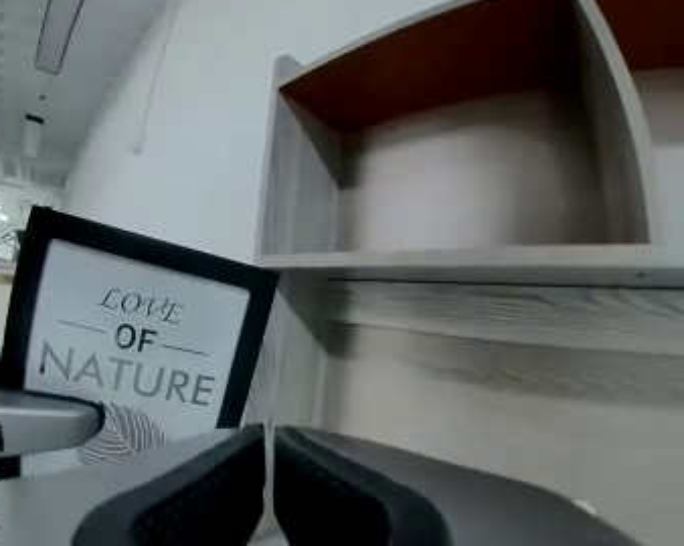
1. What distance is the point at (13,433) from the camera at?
95 millimetres
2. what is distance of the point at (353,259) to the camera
241 millimetres
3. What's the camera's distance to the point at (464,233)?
323 millimetres
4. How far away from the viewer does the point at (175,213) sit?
726 millimetres
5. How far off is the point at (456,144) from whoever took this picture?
340 millimetres
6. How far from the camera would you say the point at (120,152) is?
1236 millimetres
